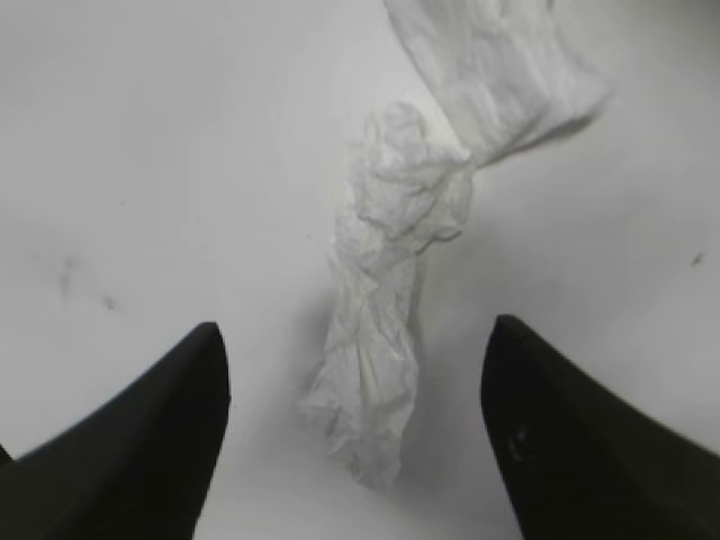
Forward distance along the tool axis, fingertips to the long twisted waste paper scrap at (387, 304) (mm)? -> Approximately 35mm.
